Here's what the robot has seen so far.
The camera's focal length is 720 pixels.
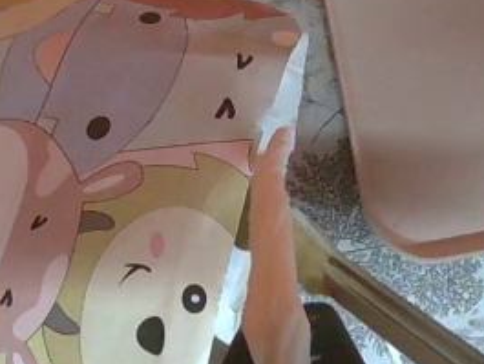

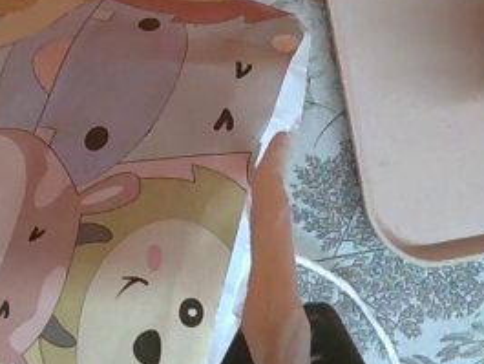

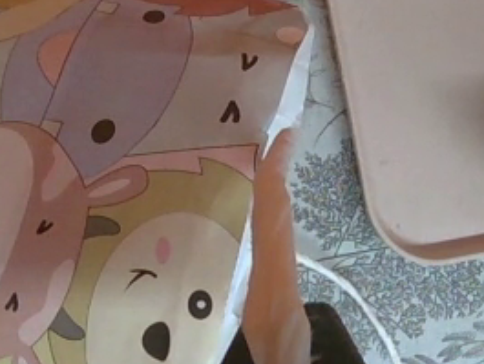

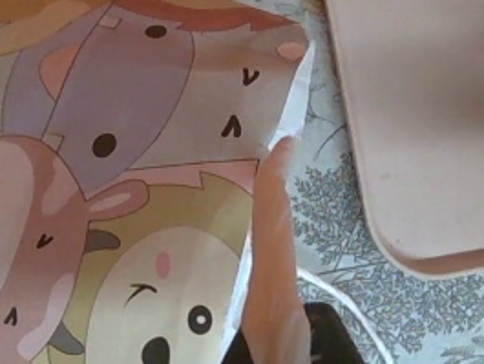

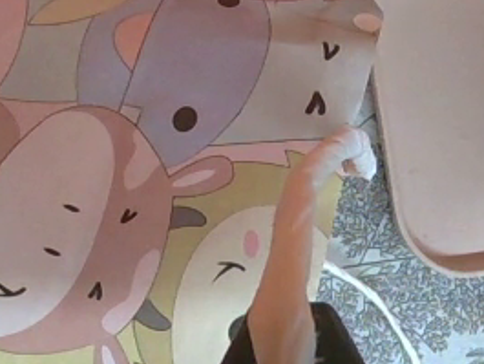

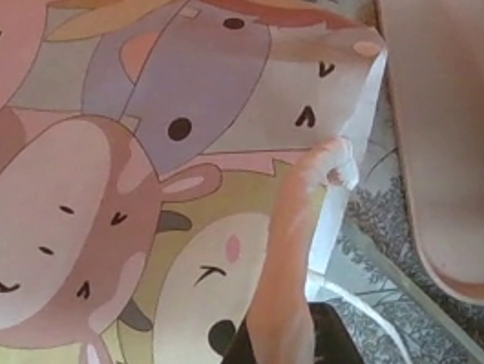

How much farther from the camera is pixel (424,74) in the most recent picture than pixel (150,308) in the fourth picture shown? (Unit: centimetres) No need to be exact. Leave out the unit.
22
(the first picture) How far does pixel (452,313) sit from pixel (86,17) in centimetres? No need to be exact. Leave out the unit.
26
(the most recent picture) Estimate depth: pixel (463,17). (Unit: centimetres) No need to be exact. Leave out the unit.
39
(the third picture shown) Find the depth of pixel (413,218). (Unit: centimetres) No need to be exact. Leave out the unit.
36
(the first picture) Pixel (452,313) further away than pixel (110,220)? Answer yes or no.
yes
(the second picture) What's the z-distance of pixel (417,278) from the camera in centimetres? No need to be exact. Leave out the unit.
36
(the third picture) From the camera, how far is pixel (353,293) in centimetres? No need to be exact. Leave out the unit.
36
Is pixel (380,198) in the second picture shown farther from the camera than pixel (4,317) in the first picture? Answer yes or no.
yes
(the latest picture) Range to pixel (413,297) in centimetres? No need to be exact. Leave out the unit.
37
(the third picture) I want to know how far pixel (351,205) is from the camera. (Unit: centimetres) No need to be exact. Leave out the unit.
36
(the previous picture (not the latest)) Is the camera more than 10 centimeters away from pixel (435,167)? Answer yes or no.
yes
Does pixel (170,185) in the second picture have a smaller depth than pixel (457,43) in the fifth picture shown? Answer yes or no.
yes
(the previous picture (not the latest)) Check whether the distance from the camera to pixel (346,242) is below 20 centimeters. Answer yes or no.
no
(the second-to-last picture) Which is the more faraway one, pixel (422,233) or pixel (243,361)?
pixel (422,233)
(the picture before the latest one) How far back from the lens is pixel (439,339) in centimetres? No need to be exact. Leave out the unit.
35
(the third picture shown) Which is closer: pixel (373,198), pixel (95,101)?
pixel (95,101)
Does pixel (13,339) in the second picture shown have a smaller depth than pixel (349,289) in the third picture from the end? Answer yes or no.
yes
